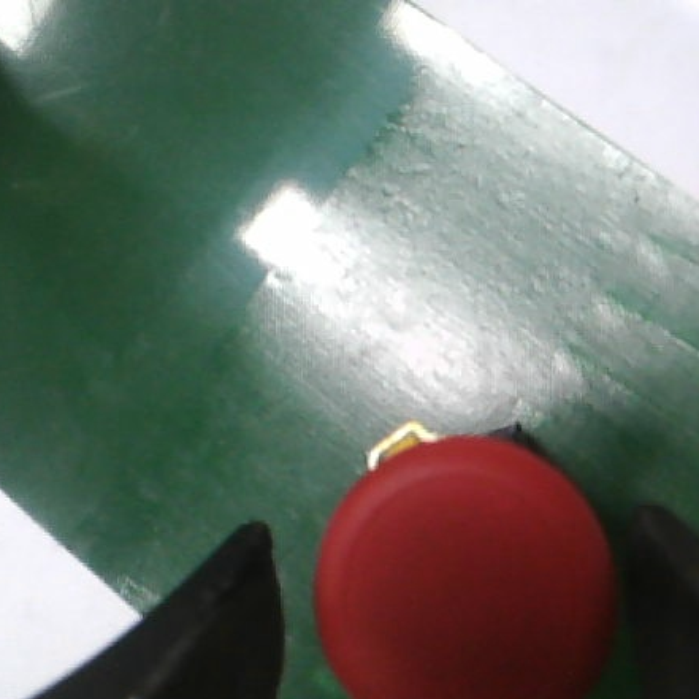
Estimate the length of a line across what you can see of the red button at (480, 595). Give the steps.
Actual size ≈ 4.1 cm
Edges: (316, 595), (615, 595)
Size in pixels = 615 − 316 = 299 px
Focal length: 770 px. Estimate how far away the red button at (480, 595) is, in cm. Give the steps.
Distance = focal length × actual size ÷ size in pixels = 770 × 4.1 ÷ 299 = 10.6 cm
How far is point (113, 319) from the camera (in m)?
0.176
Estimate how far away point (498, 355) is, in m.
0.170
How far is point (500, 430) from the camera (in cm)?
16.8
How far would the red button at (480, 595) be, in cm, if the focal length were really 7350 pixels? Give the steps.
Distance = focal length × actual size ÷ size in pixels = 7350 × 4.1 ÷ 299 = 100.8 cm
